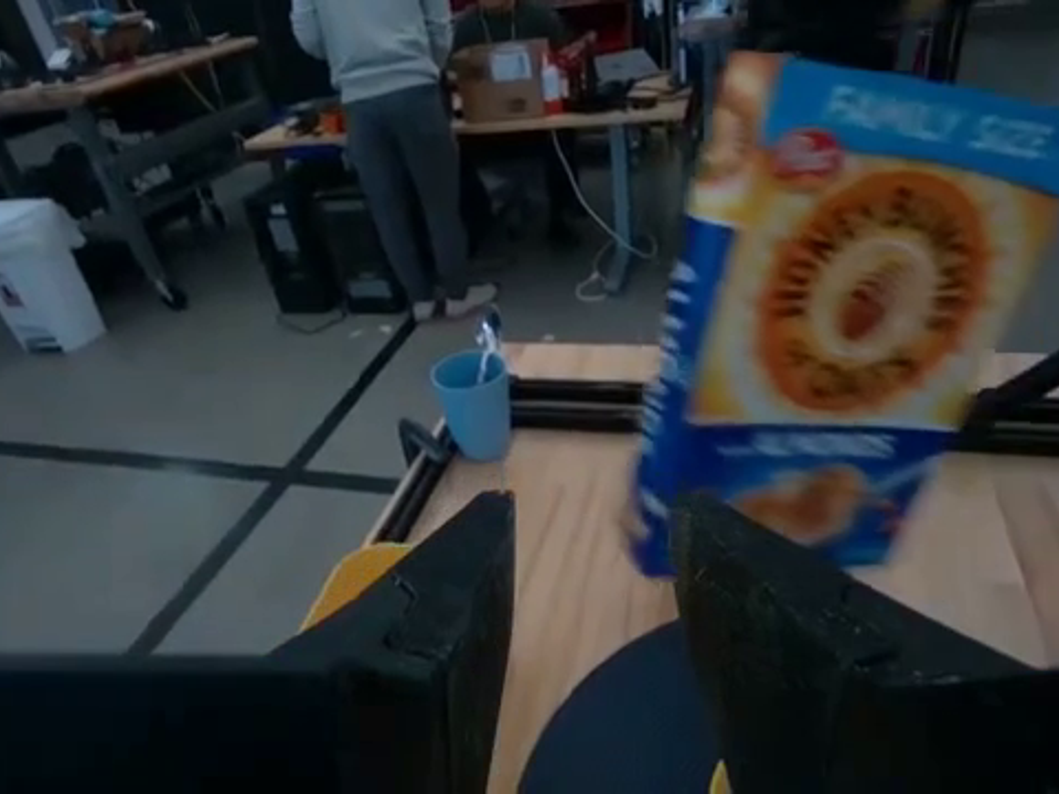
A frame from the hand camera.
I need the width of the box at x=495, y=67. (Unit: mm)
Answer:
304 mm
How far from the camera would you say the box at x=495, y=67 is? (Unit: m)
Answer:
2.611 m
